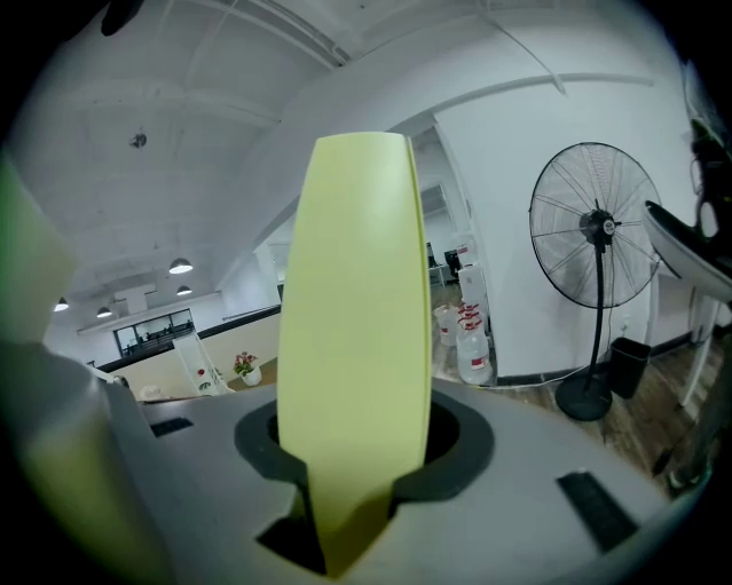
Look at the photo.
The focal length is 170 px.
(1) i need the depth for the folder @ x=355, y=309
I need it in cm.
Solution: 6.0 centimetres
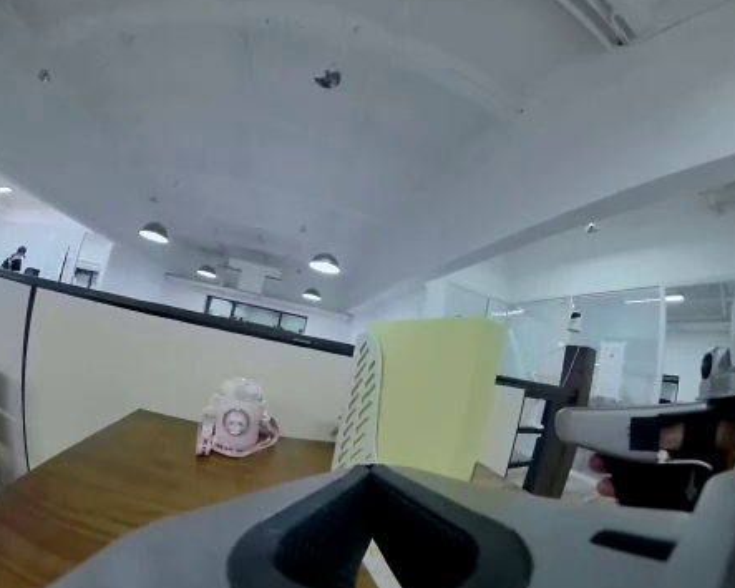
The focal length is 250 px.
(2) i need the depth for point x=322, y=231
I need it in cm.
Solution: 511.9 centimetres
